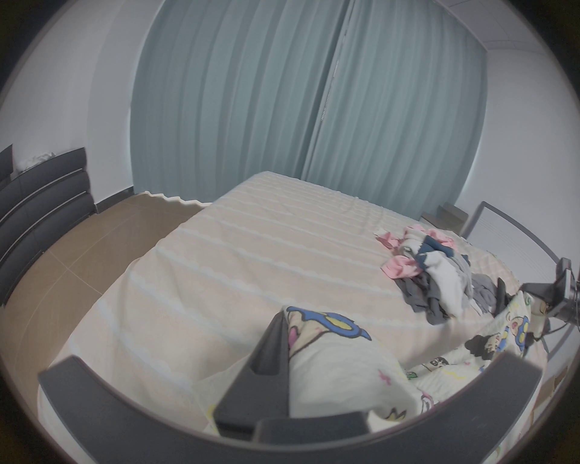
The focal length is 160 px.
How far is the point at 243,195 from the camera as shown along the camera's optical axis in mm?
562

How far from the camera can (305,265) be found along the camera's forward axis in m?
0.313

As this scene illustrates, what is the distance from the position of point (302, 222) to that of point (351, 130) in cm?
94.1

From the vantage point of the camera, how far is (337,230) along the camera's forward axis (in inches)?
19.23

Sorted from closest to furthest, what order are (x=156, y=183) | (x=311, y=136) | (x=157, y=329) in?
1. (x=157, y=329)
2. (x=311, y=136)
3. (x=156, y=183)

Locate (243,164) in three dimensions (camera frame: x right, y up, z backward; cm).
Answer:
(-34.8, 51.6, -112.3)

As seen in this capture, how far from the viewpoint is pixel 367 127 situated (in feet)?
3.080

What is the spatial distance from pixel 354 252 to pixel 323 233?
0.340ft

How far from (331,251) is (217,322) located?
0.960 feet

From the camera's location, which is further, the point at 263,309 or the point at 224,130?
the point at 224,130

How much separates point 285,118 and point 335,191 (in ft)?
2.036

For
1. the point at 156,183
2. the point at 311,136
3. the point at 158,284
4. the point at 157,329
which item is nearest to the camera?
the point at 157,329

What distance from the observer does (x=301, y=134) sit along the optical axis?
3.246 ft

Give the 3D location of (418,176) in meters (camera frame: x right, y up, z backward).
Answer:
(1.139, 0.490, -1.096)

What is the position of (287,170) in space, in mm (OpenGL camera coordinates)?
(-14, 456, -1123)

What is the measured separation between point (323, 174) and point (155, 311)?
1.209 metres

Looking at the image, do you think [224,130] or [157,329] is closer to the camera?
[157,329]

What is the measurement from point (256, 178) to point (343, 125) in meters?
0.748

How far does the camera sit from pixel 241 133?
1.000 metres

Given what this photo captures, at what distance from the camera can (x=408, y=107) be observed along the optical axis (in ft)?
2.675

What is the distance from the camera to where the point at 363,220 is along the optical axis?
62.8cm

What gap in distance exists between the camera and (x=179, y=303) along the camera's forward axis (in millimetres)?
179

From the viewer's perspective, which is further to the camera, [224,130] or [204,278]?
[224,130]
